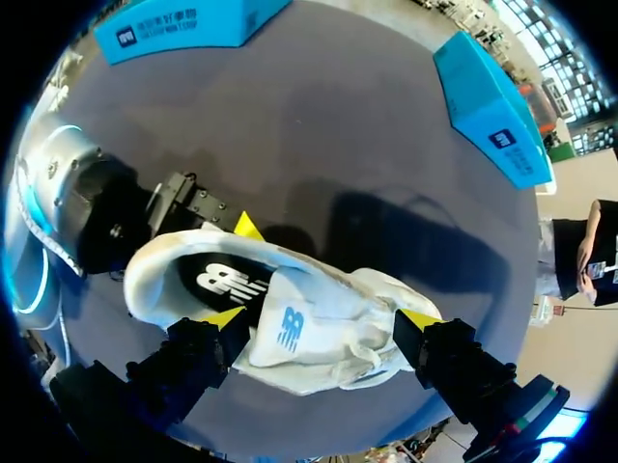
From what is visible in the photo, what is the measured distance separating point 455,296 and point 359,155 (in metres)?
0.261

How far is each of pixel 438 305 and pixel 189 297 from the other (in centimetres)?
31.1

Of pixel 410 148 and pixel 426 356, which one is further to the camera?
pixel 410 148

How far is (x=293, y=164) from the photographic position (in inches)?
8.25

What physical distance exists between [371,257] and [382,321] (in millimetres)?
110

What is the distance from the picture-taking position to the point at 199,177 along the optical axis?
0.181m

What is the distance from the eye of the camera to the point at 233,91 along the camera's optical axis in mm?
193

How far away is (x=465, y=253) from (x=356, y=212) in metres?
0.216

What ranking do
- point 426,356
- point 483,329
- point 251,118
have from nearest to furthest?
point 426,356 < point 251,118 < point 483,329

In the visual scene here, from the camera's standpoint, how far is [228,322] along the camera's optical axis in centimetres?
8.5

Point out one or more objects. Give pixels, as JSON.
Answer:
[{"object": "sneaker", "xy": [319, 309]}]

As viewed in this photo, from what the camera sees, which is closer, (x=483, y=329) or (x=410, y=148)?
(x=410, y=148)

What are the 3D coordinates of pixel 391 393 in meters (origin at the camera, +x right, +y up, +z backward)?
(0.104, -0.236, -0.227)

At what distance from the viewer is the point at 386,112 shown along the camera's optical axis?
0.252 m

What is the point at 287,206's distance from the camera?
206 mm

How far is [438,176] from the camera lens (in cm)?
27.0

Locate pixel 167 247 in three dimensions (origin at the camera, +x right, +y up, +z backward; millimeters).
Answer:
(-81, -5, -84)

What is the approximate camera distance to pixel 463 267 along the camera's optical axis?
276 millimetres
